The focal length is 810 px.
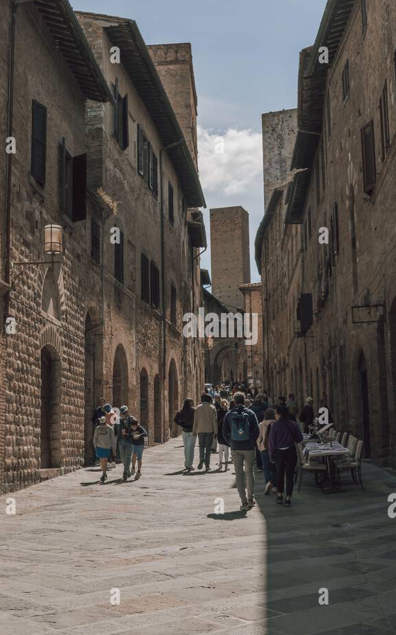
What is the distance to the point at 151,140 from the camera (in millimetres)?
24982

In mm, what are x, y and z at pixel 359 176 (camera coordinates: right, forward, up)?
(3388, 17040, 2950)

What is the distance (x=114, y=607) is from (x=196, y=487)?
7670 millimetres

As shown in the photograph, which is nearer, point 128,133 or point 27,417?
point 27,417

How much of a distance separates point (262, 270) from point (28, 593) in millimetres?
47783

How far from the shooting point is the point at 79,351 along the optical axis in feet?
54.1

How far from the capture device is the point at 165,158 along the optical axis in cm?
2773

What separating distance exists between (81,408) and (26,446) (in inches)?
138

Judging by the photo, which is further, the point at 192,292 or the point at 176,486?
the point at 192,292

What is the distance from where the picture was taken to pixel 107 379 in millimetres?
18172

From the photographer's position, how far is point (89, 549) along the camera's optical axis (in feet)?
25.1

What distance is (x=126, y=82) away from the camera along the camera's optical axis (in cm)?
2167

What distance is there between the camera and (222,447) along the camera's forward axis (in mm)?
16564

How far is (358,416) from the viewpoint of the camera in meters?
18.2

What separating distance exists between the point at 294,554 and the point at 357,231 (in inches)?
446

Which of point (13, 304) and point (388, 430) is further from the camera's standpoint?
point (388, 430)

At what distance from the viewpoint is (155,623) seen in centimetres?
496

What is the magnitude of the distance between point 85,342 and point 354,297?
5.95 meters

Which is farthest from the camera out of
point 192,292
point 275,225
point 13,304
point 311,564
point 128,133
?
point 275,225

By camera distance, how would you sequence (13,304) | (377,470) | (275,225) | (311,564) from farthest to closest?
(275,225) > (377,470) > (13,304) > (311,564)

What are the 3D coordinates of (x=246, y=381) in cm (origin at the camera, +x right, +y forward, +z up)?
(344, 5743, -456)

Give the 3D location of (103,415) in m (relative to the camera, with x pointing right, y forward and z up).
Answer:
(-1.84, 15.82, -1.92)

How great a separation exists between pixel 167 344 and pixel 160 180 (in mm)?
5408
